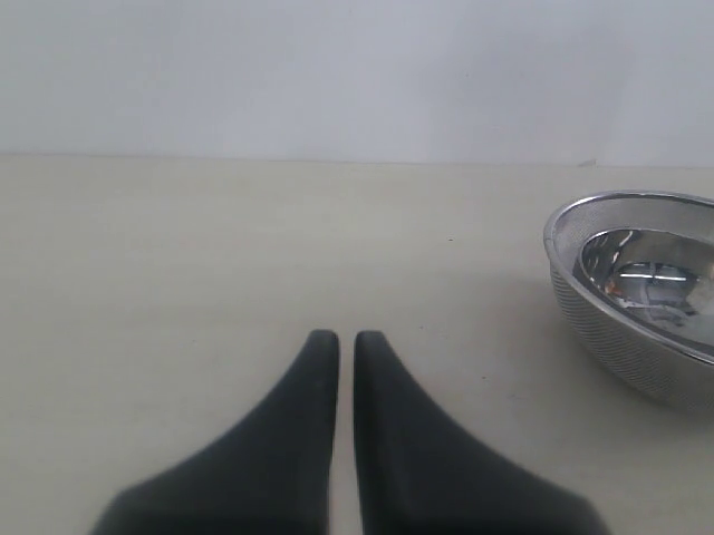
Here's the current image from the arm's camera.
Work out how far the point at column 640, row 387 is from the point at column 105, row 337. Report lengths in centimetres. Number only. 36.4
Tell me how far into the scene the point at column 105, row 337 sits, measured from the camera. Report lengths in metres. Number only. 0.398
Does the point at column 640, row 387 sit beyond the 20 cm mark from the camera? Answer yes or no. yes
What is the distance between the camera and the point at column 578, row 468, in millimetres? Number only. 317
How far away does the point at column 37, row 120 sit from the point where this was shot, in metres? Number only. 0.629
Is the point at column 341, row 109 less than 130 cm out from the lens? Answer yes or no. yes
